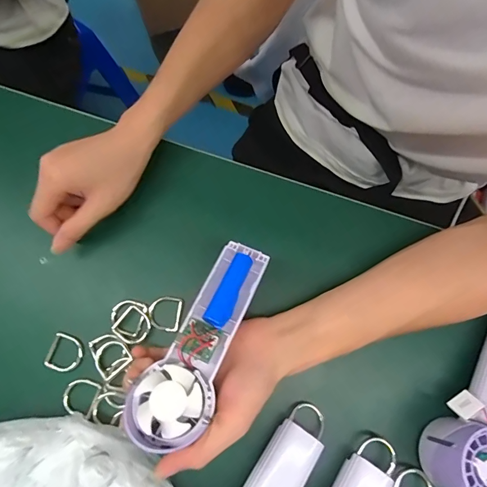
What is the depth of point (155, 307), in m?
0.344
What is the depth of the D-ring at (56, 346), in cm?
34.2
